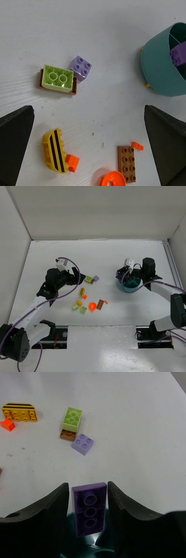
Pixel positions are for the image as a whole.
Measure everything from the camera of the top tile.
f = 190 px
Query: Find the true width of the lilac brick @ (82, 67). I need it in mm. Reply in plain English.
Result: The real-world width of the lilac brick @ (82, 67) is close to 34 mm.
Query: wondering how long the brown plate @ (127, 162) is
I need it in mm. Reply in plain English.
Result: Based on the photo, the length of the brown plate @ (127, 162) is estimated at 63 mm.
